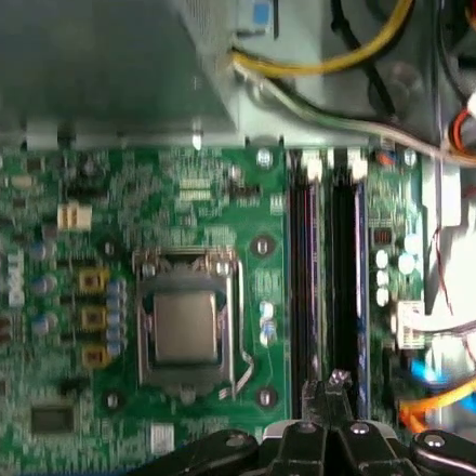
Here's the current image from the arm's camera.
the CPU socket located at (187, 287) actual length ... 2.7 inches.
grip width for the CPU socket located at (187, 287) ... 1.9 inches.
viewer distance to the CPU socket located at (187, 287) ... 8.2 inches.
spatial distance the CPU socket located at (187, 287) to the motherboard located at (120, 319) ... 1.4 inches.
